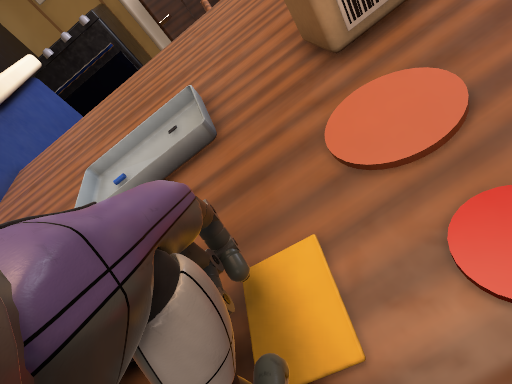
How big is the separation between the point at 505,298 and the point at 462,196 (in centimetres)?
5.8

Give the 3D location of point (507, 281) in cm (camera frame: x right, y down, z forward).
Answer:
(10.7, 3.8, 13.1)

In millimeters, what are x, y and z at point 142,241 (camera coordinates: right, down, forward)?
(-30, 13, 81)

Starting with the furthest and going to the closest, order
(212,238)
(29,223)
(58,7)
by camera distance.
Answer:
(58,7)
(212,238)
(29,223)

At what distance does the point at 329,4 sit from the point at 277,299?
0.280 meters

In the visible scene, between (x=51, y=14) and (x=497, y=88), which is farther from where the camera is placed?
(x=51, y=14)

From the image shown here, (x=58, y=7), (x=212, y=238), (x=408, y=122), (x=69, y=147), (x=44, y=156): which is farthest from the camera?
(x=58, y=7)

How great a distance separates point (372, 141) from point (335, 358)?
144 millimetres

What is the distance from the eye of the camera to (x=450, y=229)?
156mm

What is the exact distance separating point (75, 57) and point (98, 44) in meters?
0.201

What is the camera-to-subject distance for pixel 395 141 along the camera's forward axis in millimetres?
209

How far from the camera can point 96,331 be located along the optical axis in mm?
58

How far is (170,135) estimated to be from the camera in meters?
0.452

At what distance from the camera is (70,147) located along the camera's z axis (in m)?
0.794

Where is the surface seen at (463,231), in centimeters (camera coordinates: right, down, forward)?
(10.3, 2.0, 15.2)

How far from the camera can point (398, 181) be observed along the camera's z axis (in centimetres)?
19.6

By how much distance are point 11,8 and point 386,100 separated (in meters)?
3.650

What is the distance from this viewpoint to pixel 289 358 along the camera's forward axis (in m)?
0.163

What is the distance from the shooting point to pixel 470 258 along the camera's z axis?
0.471 ft

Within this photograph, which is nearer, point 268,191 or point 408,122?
point 408,122

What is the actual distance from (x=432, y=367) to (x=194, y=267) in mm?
114

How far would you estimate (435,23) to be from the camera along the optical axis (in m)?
0.274

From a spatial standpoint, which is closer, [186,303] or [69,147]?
[186,303]
